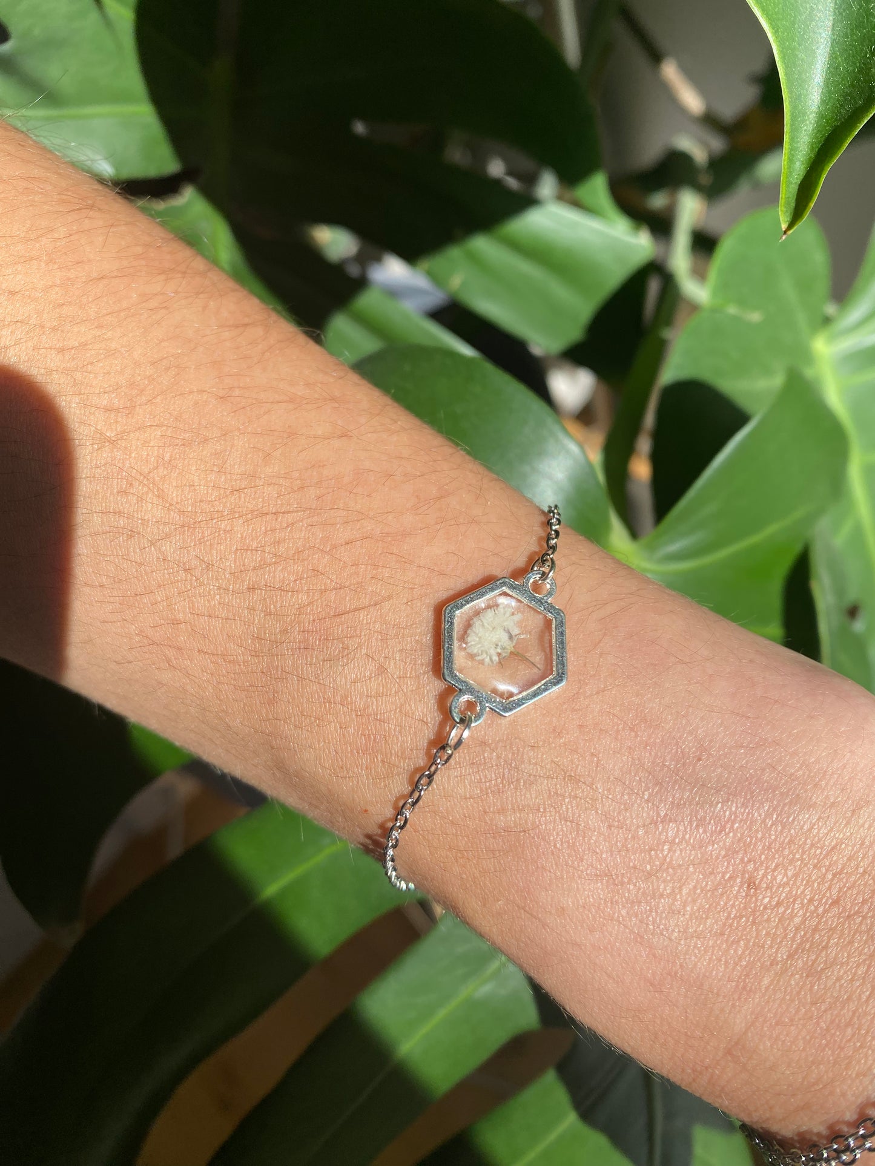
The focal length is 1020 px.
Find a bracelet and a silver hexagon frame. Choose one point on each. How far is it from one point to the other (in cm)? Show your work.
Bracelet: at (495, 664), depth ≈ 13.4 cm
Silver hexagon frame: at (479, 691), depth ≈ 13.3 cm
Offset in the image plane ≈ 0.4 cm
Depth offset = 13.4 - 13.3 = 0.1 cm
Total distance = sqrt(offset in the image plane^2 + depth offset^2) = sqrt(0.4^2 + 0.1^2) = 0.4 cm
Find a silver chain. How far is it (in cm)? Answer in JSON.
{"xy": [463, 723], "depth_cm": 13.3}
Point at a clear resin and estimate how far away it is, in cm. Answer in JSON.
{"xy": [503, 645], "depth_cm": 13.3}
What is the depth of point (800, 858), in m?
0.128
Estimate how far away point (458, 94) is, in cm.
18.4
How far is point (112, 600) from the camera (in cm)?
14.0
